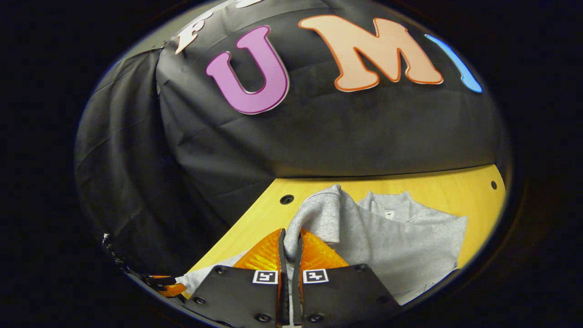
point (187, 135) camera range ... 55.0 centimetres
point (378, 183) distance from lens ... 41.6 centimetres
point (279, 97) camera depth ... 38.1 centimetres
estimated depth of point (311, 242) ... 10.5 centimetres
nearest to cam (point (293, 224)|point (286, 83)) ... point (293, 224)
point (238, 105) distance to camera ... 44.1 centimetres
